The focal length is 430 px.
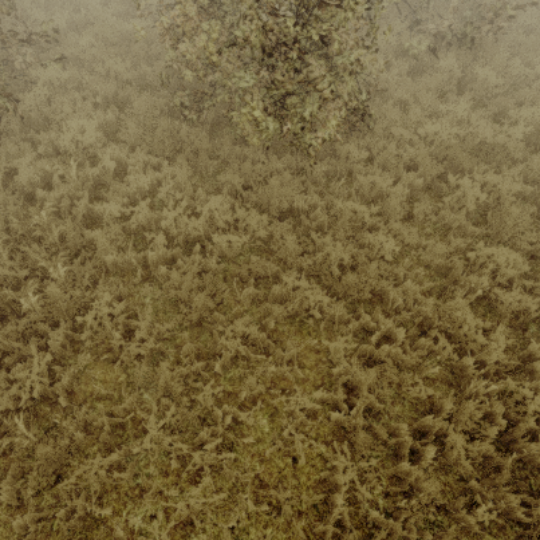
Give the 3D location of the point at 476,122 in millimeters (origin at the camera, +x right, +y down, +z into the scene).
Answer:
(3465, -2530, 7518)

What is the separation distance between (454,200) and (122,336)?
17.1 ft

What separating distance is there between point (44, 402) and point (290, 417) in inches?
111

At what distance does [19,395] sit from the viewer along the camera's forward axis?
14.8 ft

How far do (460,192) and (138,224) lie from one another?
4.85 metres

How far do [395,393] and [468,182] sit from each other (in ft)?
11.0

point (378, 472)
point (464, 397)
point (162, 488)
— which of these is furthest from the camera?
point (464, 397)

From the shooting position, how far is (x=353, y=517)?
463 cm

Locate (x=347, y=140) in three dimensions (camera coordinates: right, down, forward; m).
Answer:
(1.26, -2.19, 7.21)

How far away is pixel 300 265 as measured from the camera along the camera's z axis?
19.6 ft

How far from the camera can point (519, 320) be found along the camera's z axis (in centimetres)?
606

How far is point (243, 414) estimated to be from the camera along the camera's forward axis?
15.4ft

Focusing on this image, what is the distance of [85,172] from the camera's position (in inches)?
248

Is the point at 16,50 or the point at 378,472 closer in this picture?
the point at 378,472

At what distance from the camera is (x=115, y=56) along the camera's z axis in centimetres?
760

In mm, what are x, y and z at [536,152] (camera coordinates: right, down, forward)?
(4744, -2149, 8085)

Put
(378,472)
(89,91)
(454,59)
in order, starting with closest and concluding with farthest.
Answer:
(378,472) → (89,91) → (454,59)

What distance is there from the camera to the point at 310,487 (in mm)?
4722

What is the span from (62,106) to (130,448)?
19.5ft

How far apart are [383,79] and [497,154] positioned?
256 centimetres

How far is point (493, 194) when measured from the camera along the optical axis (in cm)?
685

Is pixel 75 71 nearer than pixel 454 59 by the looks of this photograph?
Yes
